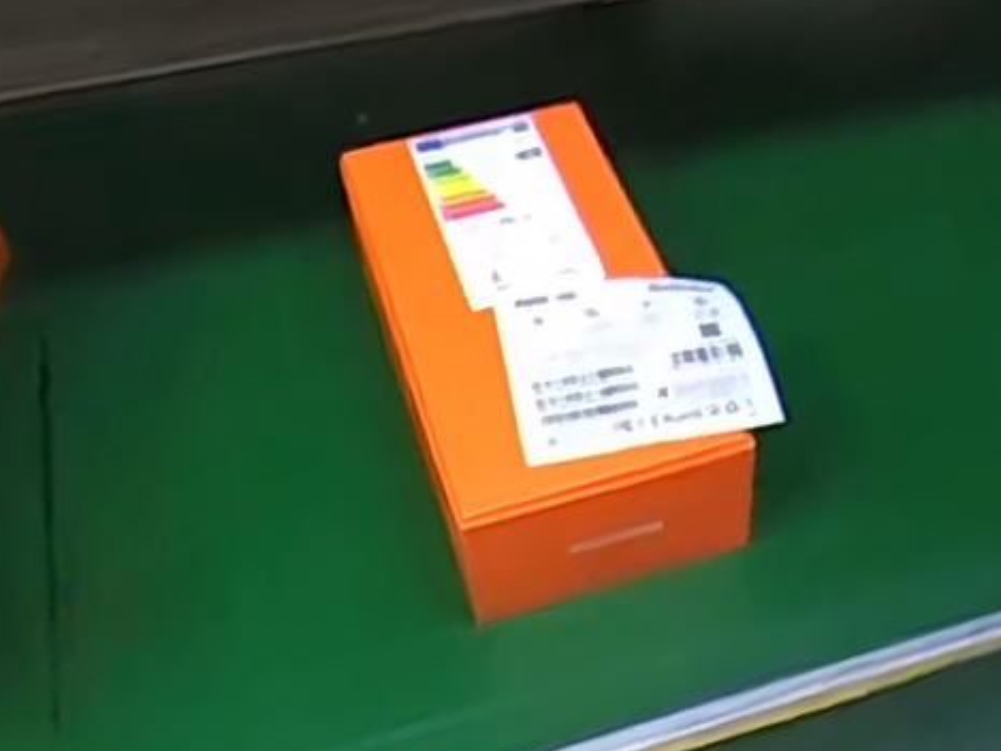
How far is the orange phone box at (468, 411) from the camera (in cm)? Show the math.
Endpoints: (542, 107), (683, 565)
Actual span ~ 17.3 cm
Apparent span = sqrt((683 - 542)**2 + (565 - 107)**2) = 479 px
Focal length ~ 1400 px
Depth = focal length * actual span / apparent span = 1400 * 17.3 / 479 = 50.6 cm
